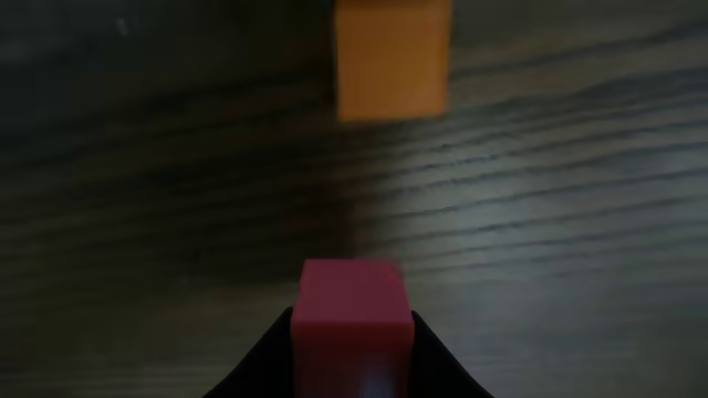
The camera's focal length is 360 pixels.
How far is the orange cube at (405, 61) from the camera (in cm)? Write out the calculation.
Physical size ≈ 2.6 cm
Edges: (336, 61), (448, 61)
Size in the image = 448 - 336 = 112 px
Distance from the camera = focal length × physical size / size in the image = 360 × 2.6 / 112 = 8.4 cm
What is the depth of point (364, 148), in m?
0.115
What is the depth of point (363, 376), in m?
0.077
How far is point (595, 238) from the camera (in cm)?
12.7
